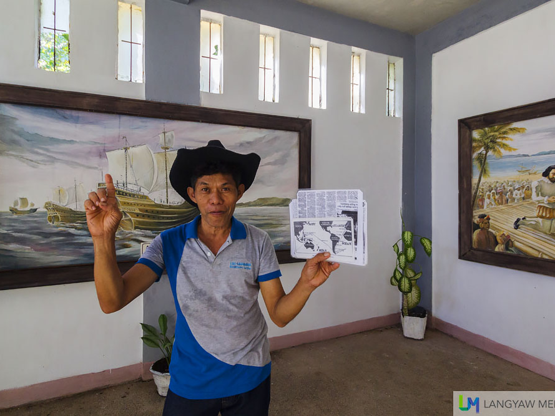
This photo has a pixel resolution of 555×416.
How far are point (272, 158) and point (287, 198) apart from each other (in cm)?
45

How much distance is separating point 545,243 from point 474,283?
33.7 inches

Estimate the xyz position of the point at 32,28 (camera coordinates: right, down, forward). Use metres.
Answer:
(-1.86, -1.36, 2.45)

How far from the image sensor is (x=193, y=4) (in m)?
2.98

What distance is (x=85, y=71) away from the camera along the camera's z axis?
2.61 m

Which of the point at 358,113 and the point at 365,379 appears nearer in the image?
the point at 365,379

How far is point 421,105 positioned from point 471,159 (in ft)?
3.34

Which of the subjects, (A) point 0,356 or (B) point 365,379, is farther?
(B) point 365,379

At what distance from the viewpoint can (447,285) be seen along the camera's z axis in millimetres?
3986

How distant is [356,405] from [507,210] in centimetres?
234

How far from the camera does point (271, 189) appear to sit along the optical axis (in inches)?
133

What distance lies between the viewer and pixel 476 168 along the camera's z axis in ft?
11.8

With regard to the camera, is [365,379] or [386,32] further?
[386,32]

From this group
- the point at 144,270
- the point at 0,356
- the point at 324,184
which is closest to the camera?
the point at 144,270

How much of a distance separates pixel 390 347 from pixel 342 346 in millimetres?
516

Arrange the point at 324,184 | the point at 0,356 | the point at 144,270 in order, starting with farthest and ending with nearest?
the point at 324,184 > the point at 0,356 > the point at 144,270

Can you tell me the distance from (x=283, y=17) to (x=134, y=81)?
169 cm

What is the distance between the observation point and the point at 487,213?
349 cm

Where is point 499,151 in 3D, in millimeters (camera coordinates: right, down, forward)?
(2209, -566, 3382)

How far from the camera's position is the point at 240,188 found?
1478 millimetres

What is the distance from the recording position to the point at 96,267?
1136 millimetres

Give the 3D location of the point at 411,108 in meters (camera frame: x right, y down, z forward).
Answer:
(1.71, -1.28, 4.29)

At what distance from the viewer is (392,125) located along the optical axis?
13.7ft
